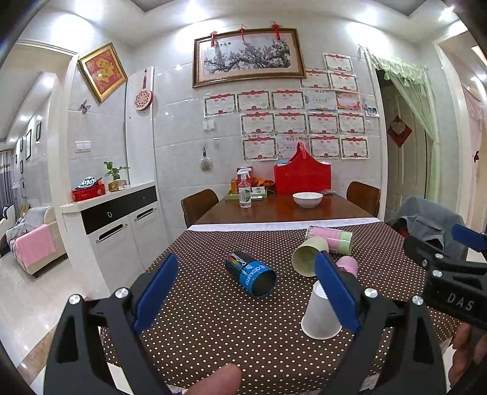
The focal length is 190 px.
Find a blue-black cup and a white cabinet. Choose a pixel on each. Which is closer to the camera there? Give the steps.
Blue-black cup: at (251, 272), depth: about 34.6 cm
White cabinet: at (116, 231), depth: about 107.9 cm
Depths: 34.6 < 107.9
Closer to the camera: blue-black cup
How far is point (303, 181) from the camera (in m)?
1.278
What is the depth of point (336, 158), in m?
1.394
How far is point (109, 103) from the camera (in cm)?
123.3
